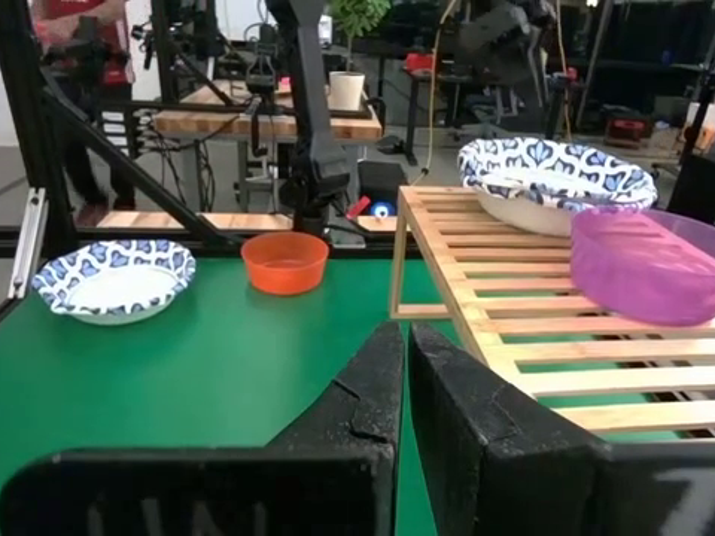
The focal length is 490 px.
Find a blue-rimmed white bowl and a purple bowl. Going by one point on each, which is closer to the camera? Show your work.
Blue-rimmed white bowl: at (110, 283), depth: about 63.8 cm
Purple bowl: at (677, 289), depth: about 30.2 cm
Compare the depths: 30.2 < 63.8
Closer: purple bowl
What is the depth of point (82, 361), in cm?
51.0
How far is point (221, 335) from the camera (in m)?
0.567
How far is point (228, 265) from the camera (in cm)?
73.0
